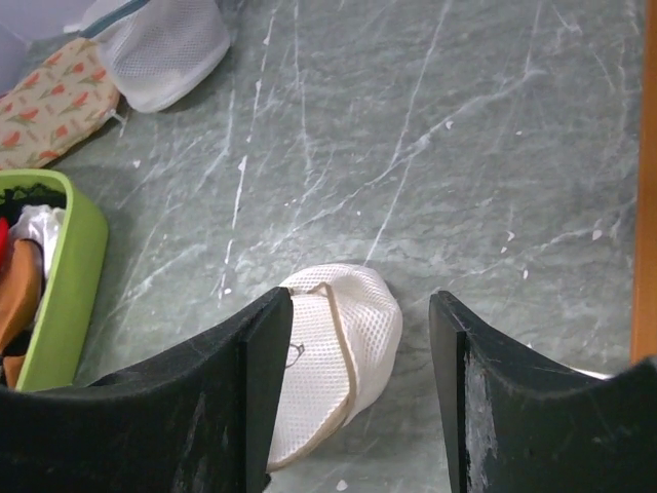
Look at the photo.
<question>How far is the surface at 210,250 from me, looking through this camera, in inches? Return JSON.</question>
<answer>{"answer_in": 22.1}</answer>
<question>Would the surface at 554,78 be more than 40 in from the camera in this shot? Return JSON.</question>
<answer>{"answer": false}</answer>
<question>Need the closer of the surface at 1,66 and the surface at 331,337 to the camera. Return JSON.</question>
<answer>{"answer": "surface at 331,337"}</answer>
